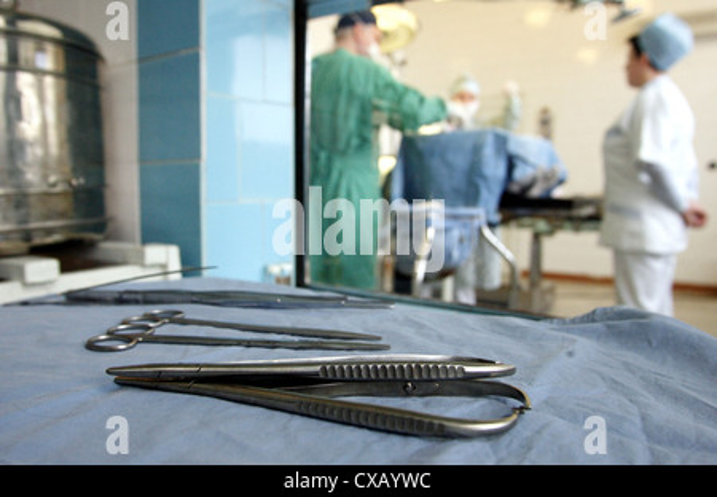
In this image, which is closer: the surface at (129, 58) or the blue surgical cap at (666, 40)?
surface at (129, 58)

Please tell me the depth of the white trousers as seen from the camera. Measure in m. Number only.
3.18

please estimate depth for the person in white coat
Measure in m. Number only.
3.01

